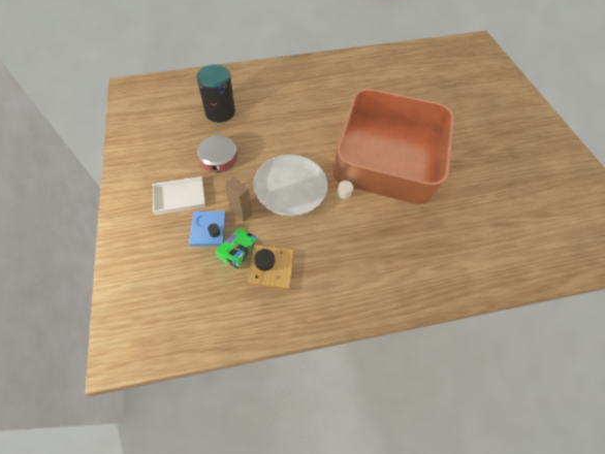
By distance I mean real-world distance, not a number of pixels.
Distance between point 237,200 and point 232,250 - 0.091 metres
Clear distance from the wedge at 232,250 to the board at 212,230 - 0.006 metres
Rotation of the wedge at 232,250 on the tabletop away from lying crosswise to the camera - 65°
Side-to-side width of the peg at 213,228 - 0.022 metres
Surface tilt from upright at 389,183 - 0°
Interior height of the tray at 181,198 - 0.012 metres
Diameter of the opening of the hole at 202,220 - 0.027 metres
